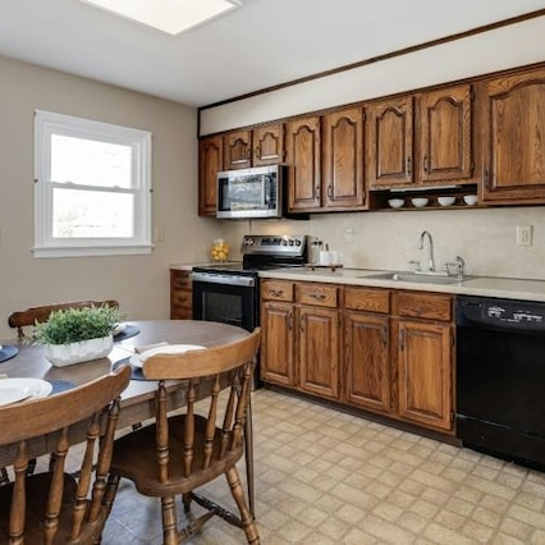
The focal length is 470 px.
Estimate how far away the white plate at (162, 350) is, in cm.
171.6
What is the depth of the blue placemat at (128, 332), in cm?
208.0
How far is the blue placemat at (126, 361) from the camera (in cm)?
154.6
